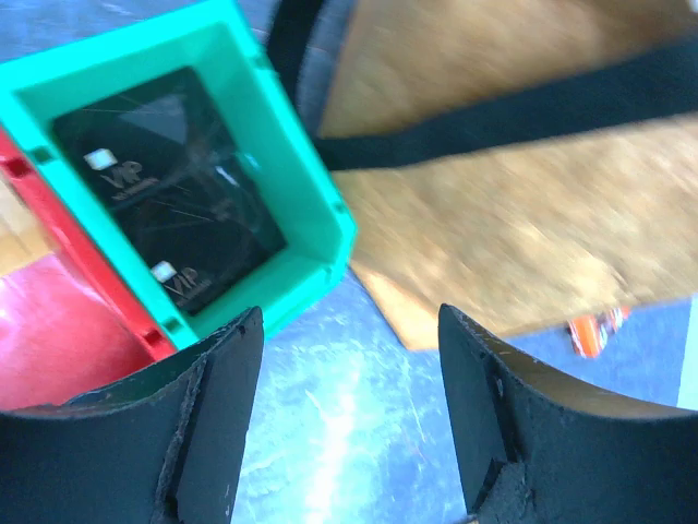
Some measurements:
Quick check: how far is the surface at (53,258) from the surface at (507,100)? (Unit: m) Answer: Roughly 0.25 metres in a straight line.
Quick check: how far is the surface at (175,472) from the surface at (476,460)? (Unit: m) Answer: Roughly 0.07 metres in a straight line.
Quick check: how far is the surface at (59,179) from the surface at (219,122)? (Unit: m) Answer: Roughly 0.12 metres in a straight line.
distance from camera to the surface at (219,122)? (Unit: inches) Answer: I'd say 11 inches.
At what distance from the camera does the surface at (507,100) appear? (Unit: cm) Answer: 17 centimetres, roughly.
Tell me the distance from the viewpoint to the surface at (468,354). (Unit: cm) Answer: About 11 centimetres.
